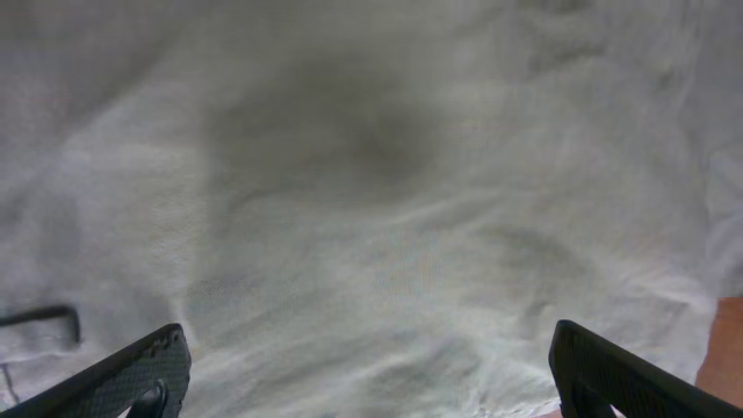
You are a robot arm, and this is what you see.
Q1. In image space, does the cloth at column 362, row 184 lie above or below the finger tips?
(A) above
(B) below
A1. (A) above

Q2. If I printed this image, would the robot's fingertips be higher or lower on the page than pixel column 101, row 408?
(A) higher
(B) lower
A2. (A) higher

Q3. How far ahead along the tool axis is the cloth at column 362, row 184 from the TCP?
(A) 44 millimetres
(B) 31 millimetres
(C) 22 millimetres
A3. (A) 44 millimetres

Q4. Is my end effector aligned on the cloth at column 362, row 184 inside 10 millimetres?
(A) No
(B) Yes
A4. (A) No

